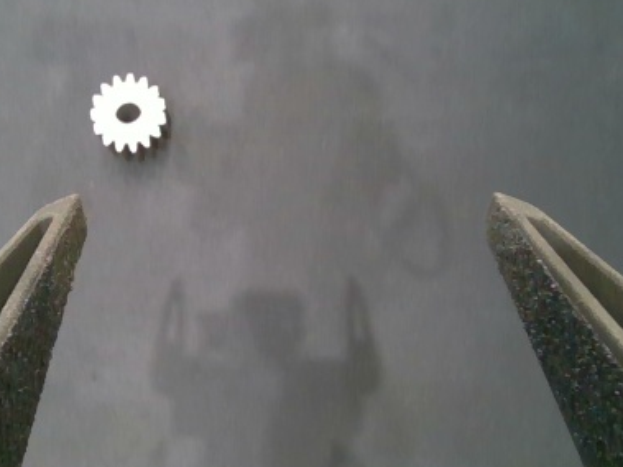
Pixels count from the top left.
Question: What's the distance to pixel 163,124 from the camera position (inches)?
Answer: 11.5 inches

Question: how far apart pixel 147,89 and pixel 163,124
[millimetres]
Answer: 21 millimetres

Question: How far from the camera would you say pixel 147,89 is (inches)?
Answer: 11.4 inches

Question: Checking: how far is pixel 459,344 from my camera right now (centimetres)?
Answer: 32.5 centimetres

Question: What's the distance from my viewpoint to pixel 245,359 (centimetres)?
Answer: 30.8 centimetres

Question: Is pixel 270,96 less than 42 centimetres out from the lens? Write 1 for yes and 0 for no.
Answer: 1

